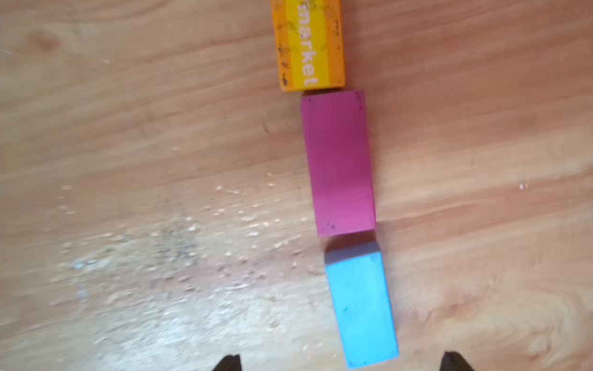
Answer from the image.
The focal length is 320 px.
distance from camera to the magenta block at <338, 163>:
14.4 cm
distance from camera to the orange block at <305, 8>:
13.4 cm
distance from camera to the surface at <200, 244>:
17.0 cm
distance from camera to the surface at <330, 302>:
17.3 cm
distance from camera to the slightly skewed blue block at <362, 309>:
15.7 cm
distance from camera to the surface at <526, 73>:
14.9 cm
